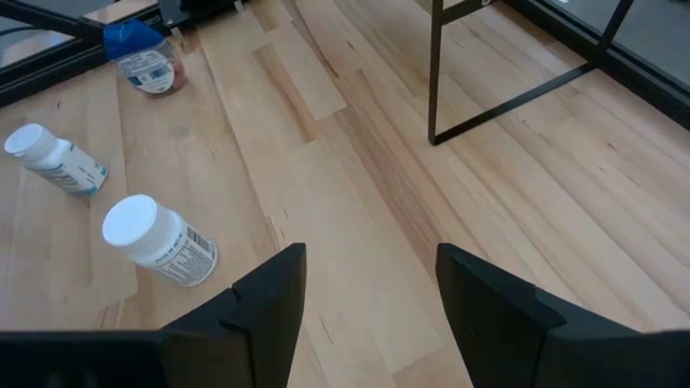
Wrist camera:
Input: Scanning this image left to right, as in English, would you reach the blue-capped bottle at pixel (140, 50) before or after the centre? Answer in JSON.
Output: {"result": "before"}
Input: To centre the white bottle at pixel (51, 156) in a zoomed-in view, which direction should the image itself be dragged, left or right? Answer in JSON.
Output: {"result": "right"}
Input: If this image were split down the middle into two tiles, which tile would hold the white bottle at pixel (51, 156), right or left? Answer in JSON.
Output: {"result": "left"}
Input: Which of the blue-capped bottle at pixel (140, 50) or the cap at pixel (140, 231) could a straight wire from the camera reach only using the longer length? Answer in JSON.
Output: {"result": "the blue-capped bottle"}
